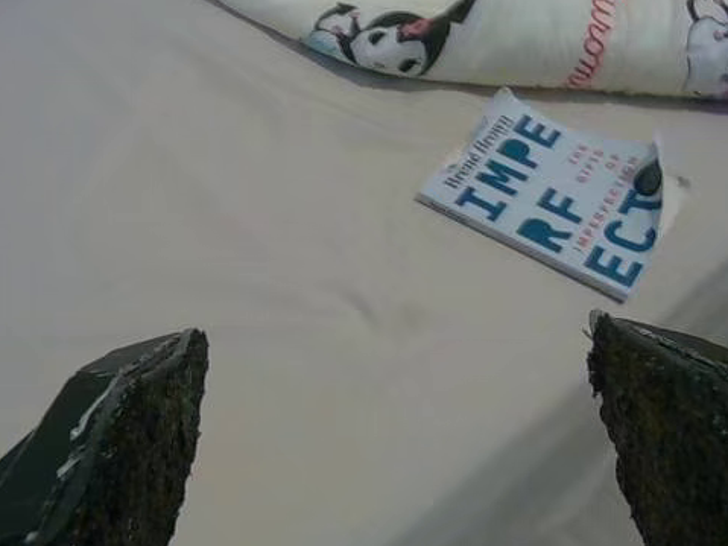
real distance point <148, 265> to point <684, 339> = 18.2 inches
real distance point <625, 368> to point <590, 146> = 21.2 inches
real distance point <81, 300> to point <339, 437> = 8.9 inches
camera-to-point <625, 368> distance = 3.8 inches
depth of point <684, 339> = 3.4 inches
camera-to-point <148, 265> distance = 19.4 inches
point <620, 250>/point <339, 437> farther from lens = Point <620, 250>
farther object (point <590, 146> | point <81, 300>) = Point <590, 146>
